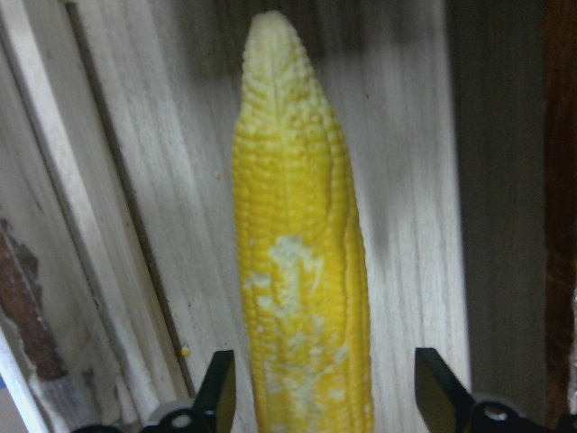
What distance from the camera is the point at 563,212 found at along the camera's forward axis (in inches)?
6.28

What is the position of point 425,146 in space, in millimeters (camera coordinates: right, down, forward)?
(63, -34, 198)

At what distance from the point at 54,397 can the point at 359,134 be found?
168 mm

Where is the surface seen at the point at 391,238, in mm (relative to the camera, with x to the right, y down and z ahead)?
(51, 10, 211)

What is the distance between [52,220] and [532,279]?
0.698 feet

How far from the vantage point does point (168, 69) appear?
0.597 ft

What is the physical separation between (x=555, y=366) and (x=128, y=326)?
19.1 centimetres

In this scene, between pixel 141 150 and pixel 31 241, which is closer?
pixel 31 241

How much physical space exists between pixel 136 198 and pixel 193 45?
73 millimetres

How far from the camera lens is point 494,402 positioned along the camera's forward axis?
0.110 meters

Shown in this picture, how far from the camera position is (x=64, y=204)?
15.8 centimetres

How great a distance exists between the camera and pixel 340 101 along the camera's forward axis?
18.7 centimetres

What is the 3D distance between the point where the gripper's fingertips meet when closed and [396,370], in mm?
100

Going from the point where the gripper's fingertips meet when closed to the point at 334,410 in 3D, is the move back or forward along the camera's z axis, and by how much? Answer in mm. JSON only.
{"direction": "back", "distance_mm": 19}

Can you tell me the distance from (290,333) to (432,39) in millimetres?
139

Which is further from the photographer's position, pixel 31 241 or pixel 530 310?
pixel 530 310

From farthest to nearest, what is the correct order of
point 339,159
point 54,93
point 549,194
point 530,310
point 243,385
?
point 243,385 > point 530,310 > point 549,194 > point 54,93 > point 339,159

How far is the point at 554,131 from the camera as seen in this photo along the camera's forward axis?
0.521 feet

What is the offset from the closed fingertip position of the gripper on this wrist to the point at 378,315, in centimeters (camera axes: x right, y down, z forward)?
(3.5, -0.5, 6.7)

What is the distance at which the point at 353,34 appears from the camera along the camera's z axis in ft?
0.588

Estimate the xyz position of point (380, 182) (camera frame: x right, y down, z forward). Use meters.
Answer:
(0.043, -0.017, 0.201)

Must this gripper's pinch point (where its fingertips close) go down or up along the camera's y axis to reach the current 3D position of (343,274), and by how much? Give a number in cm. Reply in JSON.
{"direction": "up", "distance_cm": 4.0}

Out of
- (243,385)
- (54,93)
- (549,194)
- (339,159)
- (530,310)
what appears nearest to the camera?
(339,159)

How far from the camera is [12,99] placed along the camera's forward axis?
145 millimetres

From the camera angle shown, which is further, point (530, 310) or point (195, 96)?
point (530, 310)

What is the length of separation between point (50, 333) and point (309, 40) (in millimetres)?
157

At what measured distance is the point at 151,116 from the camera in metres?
0.187
